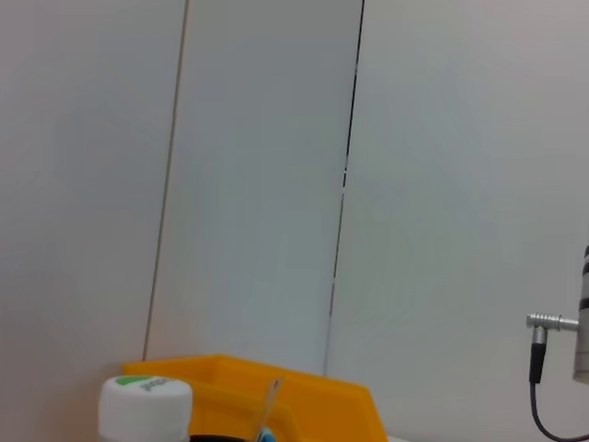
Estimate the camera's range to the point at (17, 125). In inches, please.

It's roughly 18.2 in from the lens.

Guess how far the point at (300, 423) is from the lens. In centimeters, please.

I'd estimate 59.1 cm.

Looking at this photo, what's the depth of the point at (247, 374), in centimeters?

63.1 cm.

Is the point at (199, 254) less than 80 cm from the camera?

Yes.

